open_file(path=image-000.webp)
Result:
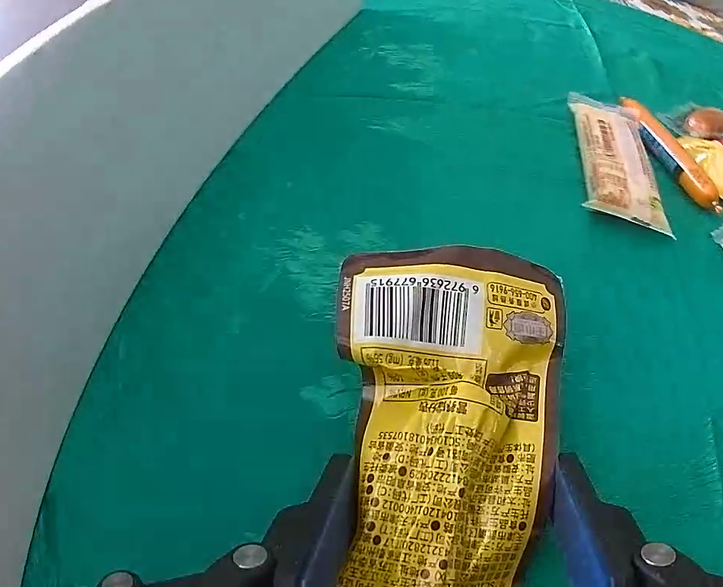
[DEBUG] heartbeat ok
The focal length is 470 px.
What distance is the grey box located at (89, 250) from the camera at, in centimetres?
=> About 13.9 cm
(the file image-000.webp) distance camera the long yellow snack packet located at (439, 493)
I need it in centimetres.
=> About 9.3 cm
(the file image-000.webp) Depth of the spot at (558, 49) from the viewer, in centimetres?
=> About 31.6 cm
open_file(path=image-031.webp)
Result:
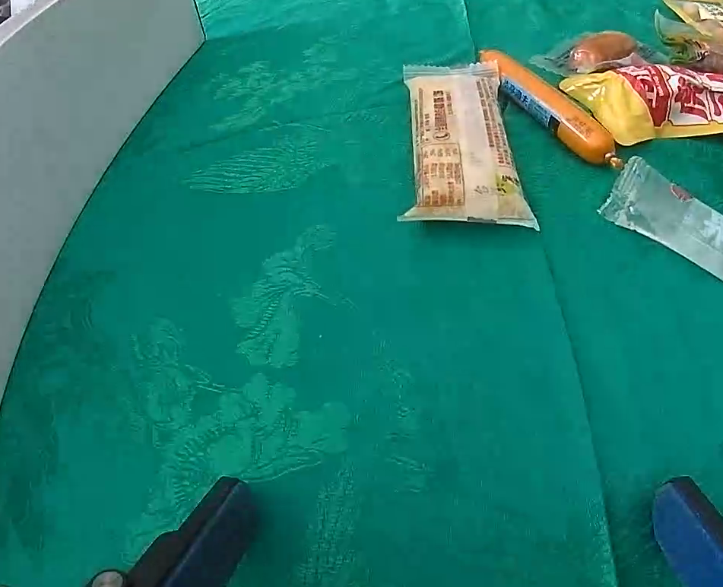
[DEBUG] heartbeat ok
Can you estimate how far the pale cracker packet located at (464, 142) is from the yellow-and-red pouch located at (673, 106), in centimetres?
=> About 11.1 cm
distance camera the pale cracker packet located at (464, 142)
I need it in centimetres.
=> About 16.4 cm
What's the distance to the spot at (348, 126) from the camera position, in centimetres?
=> About 20.6 cm
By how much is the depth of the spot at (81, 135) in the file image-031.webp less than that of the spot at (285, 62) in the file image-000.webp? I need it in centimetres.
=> 4.3 cm
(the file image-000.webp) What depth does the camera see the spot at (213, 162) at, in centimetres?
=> About 20.6 cm
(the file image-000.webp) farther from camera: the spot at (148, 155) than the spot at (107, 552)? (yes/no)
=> Yes
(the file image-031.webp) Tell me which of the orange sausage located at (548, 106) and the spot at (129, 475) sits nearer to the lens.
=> The spot at (129, 475)
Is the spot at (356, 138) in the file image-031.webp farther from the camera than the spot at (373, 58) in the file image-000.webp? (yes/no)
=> No
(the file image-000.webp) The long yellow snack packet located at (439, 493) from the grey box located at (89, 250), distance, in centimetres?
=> About 13.2 cm
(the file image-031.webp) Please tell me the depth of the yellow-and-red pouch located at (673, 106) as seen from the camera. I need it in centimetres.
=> About 17.2 cm
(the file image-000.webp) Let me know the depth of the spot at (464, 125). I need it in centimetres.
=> About 23.3 cm
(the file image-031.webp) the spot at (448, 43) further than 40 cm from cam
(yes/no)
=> No
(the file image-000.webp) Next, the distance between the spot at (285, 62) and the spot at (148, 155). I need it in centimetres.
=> About 12.6 cm
